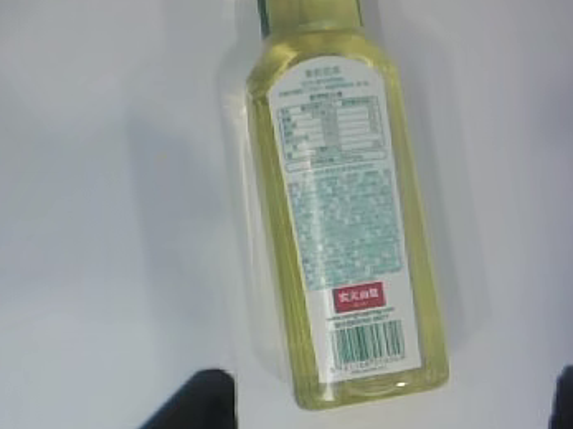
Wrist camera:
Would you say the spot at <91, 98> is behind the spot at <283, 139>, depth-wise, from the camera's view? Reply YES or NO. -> YES
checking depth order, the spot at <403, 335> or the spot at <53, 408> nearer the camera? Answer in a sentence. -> That would be the spot at <403, 335>.
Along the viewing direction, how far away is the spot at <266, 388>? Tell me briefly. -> Looks like 34.4 cm.
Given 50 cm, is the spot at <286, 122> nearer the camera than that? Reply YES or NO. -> YES
